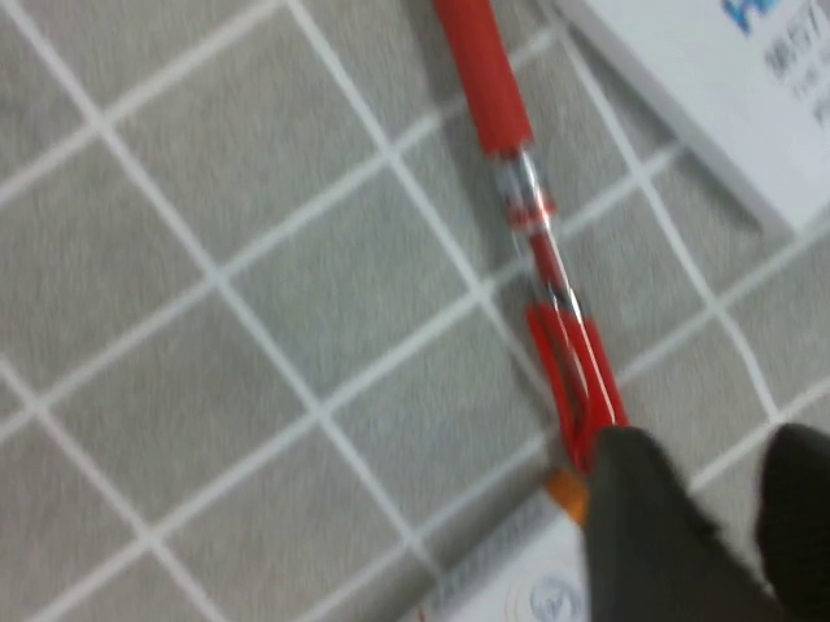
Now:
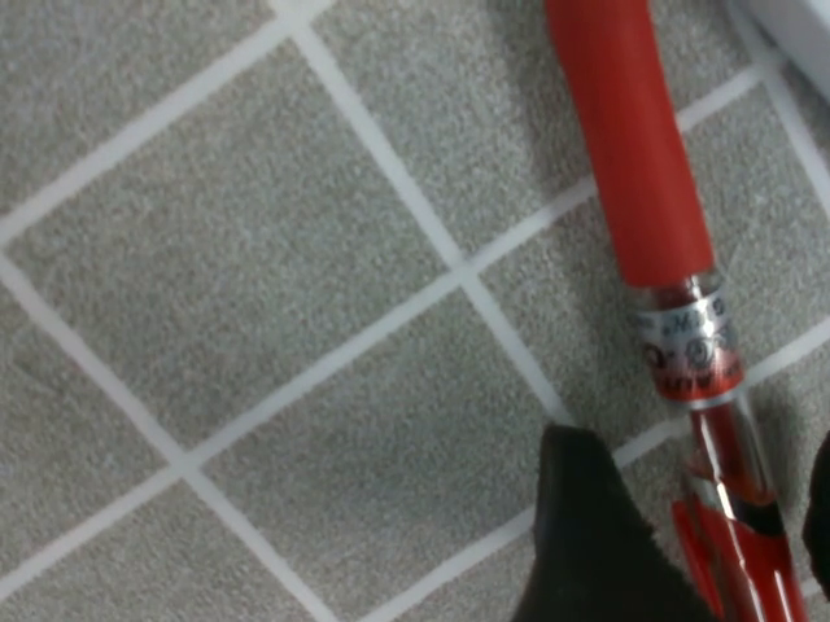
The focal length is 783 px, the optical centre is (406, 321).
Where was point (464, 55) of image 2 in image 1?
[386, 19]
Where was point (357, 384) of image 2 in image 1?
[325, 225]
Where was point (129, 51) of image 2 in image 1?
[190, 10]
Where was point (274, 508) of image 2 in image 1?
[273, 310]
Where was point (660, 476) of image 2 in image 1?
[519, 295]
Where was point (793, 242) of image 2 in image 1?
[586, 138]
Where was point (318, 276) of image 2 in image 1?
[301, 152]
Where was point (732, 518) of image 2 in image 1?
[558, 310]
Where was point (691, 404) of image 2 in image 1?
[528, 230]
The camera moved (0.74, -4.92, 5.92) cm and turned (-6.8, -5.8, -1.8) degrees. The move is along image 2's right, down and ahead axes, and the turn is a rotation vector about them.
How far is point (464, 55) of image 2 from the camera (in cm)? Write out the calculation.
In image 1: (386, 19)
Lens distortion: small
Corrected for the turn = (386, 19) rotated by (6.8, 5.8, 1.8) degrees = (478, -94)
Disparity in y = -94 - 55 = -149 px
Pixels from centre = -94 - 321 = -415 px
Depth = (focal length · move down - pixels from centre · move ahead) / disparity = (783 · (-4.92) - (-415) · 5.92) / (-149) = (-3852.36 - (-2456.8)) / (-149) = -1395.56 / (-149) = 9.4 cm
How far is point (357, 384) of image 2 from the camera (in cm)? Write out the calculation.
In image 1: (325, 225)
Lens distortion: small
Corrected for the turn = (325, 225) rotated by (6.8, 5.8, 1.8) degrees = (408, 128)
Disparity in y = 128 - 384 = -256 px
Pixels from centre = 128 - 321 = -193 px
Depth = (focal length · move down - pixels from centre · move ahead) / disparity = (783 · (-4.92) - (-193) · 5.92) / (-256) = (-3852.36 - (-1142.56)) / (-256) = -2709.8 / (-256) = 10.6 cm
